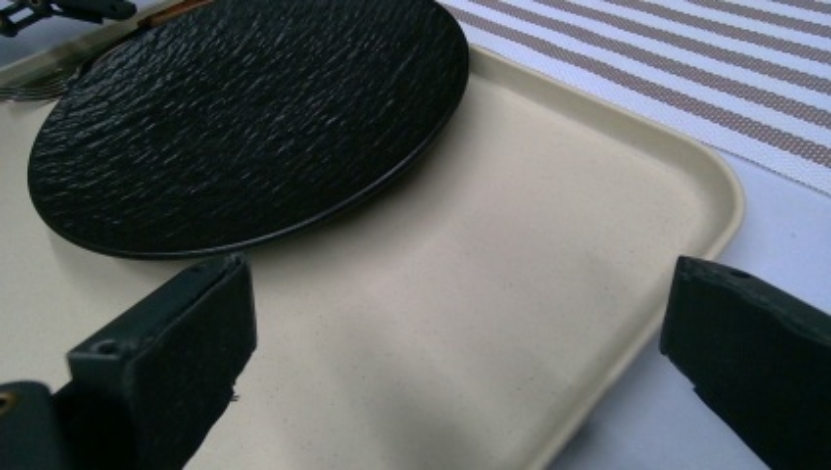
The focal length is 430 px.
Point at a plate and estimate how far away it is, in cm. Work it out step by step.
Pixel: (244, 118)
Edge pixels: (35, 203), (461, 33)
Size in pixels = √((461 − 35)² + (203 − 33)²) = 459 px
True size ≈ 20.2 cm
Distance from the camera = focal length × true size ÷ size in pixels = 430 × 20.2 ÷ 459 = 18.9 cm
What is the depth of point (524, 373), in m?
0.131
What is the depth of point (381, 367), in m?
0.138
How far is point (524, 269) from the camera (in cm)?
15.1
